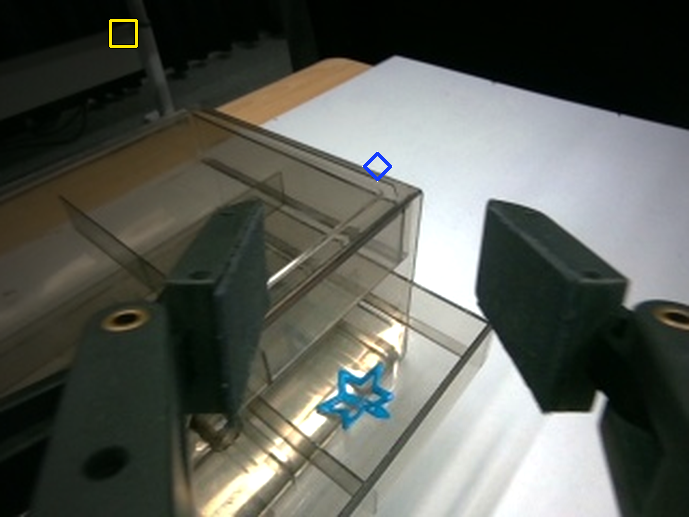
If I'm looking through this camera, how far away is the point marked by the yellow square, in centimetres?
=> around 156.4cm
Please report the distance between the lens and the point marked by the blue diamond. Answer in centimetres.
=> around 38.5cm
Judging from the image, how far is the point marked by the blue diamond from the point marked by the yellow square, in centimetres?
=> around 156.7cm
